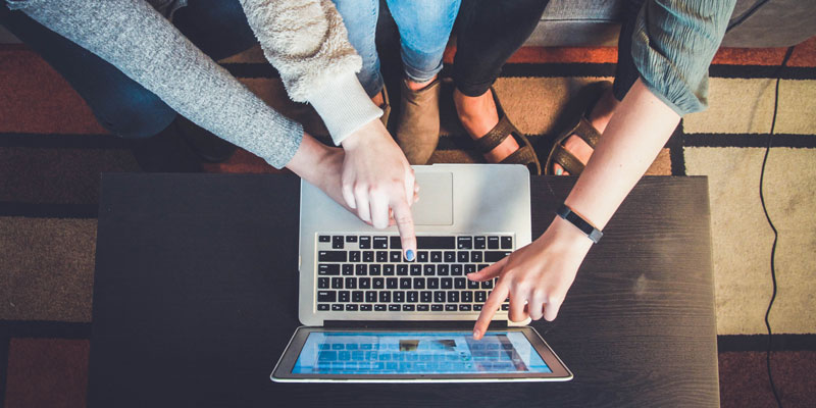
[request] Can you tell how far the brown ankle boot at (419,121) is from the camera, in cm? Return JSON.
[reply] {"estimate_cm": 94.2}
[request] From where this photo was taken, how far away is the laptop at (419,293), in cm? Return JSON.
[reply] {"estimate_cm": 60.9}
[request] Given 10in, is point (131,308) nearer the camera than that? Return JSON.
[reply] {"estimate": false}
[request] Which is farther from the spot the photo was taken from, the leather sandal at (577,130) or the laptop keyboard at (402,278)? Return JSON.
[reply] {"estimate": "leather sandal"}
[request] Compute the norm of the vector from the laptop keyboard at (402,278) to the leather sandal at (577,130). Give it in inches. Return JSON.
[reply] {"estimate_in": 21.9}
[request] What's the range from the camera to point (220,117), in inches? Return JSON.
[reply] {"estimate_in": 22.2}
